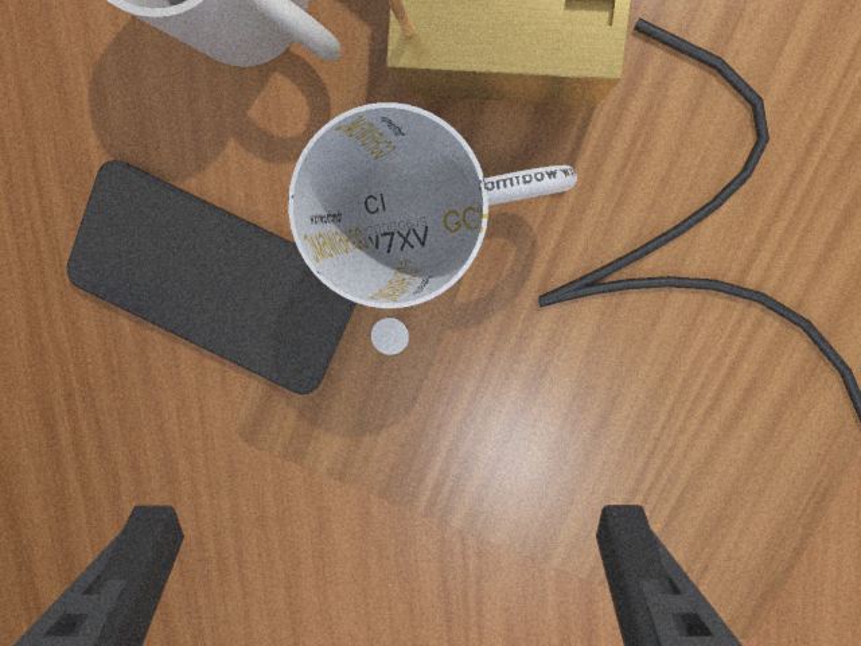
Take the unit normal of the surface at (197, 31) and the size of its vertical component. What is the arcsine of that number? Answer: 0 deg.
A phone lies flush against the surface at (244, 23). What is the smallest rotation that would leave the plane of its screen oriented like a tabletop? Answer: 90 deg.
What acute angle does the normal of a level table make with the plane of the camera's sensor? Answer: 78 deg.
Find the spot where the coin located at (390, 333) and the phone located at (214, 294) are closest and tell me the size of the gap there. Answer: 0.013 metres.
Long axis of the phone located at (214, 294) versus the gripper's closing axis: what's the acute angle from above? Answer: 25 deg.
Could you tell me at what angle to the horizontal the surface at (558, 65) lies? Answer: 0 deg.
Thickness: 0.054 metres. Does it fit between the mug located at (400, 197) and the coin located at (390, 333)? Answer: No.
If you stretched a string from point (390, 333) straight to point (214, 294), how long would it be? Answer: 0.096 metres.
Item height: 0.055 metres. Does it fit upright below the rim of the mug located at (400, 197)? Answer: Yes.
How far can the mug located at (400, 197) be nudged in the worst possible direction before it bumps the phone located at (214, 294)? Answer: 0.017 metres.
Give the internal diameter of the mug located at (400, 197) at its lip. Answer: 0.070 metres.
